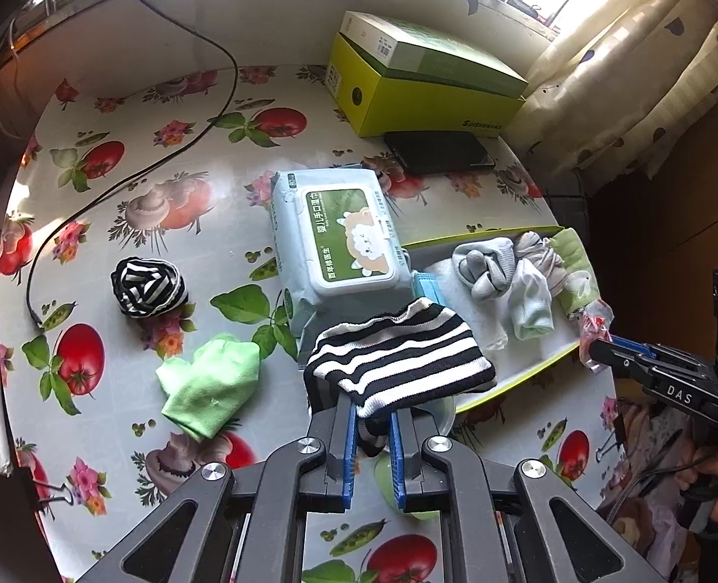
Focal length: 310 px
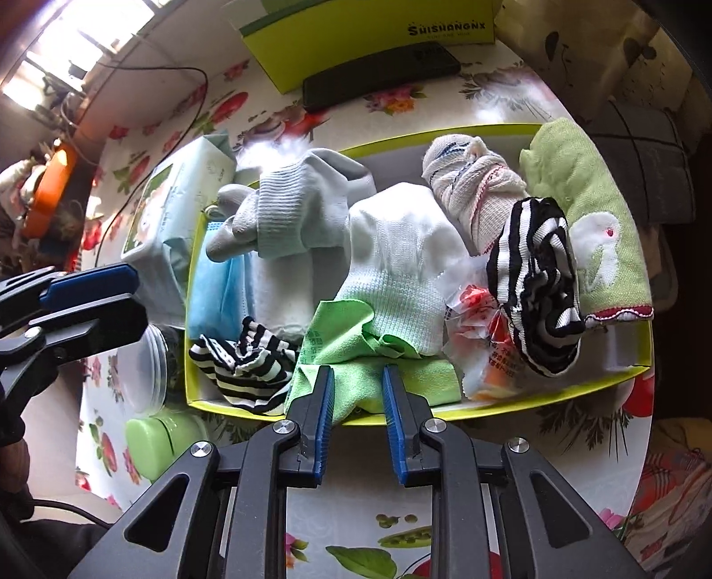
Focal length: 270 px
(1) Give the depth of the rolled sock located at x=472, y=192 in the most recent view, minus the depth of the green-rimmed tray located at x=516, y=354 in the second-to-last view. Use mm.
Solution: -180 millimetres
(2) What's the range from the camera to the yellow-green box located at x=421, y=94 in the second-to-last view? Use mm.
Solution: 316 millimetres
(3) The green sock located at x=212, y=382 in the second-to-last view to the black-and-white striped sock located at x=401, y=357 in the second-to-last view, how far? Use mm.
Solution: 162 millimetres
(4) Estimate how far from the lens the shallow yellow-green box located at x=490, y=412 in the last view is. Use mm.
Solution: 101 millimetres
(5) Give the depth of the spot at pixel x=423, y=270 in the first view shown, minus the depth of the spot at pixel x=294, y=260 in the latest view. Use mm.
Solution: 132 millimetres
